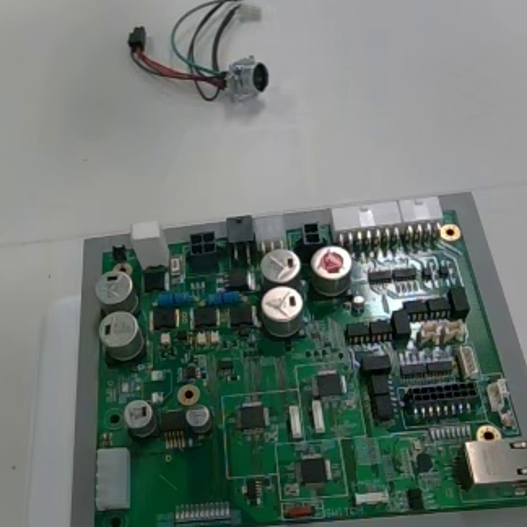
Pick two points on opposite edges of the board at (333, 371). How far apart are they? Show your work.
Physical span ≈ 17.0 cm
Edge pixels: (98, 385), (500, 362)
Span in pixels = √((500 − 98)² + (385 − 362)²) = 403 px
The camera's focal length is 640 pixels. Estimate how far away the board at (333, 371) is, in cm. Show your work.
Distance from the camera = focal length × physical span / span in pixels = 640 × 17.0 / 403 = 27.0 cm
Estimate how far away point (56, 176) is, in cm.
55.2
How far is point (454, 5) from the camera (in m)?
0.589
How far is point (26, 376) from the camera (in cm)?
45.5
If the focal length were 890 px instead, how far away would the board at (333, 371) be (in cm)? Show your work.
Distance from the camera = focal length × physical span / span in pixels = 890 × 17.0 / 403 = 37.5 cm
